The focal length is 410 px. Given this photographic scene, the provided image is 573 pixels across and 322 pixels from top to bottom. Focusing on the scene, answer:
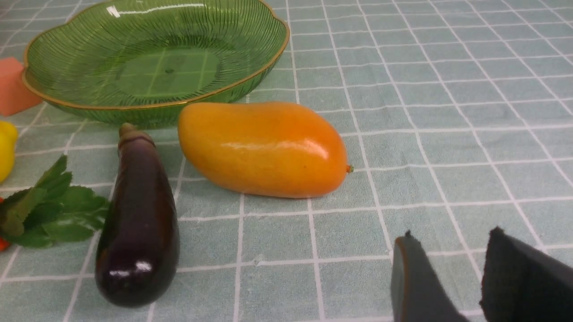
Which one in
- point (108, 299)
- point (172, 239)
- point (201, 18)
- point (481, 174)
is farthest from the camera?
point (201, 18)

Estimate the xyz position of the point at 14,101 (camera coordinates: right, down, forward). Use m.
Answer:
(-0.255, -0.061, 0.371)

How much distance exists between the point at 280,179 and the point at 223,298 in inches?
3.13

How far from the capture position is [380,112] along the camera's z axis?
1.192 ft

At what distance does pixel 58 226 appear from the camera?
26.9cm

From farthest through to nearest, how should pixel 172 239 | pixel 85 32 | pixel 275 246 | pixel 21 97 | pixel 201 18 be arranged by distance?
pixel 201 18 > pixel 85 32 > pixel 21 97 > pixel 275 246 > pixel 172 239

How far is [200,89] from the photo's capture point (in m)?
0.398

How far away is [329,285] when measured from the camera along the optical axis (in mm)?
241

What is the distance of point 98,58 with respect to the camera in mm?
432

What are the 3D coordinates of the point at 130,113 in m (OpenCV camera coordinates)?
(-0.128, -0.042, 0.317)

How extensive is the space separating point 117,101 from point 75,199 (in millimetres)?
143

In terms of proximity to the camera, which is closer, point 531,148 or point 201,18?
point 531,148

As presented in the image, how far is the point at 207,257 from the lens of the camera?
0.841ft

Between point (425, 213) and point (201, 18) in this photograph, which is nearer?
point (425, 213)

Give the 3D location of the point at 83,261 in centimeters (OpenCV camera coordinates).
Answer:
(-13.3, 5.9, 25.7)

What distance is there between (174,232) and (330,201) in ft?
0.360

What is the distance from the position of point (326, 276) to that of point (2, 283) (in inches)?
7.74

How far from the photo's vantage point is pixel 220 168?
265 mm

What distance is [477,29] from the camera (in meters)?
0.474

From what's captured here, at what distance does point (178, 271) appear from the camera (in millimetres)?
250

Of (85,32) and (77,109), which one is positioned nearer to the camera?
(77,109)

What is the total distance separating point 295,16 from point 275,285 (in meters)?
0.378

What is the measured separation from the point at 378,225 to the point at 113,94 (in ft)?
0.928
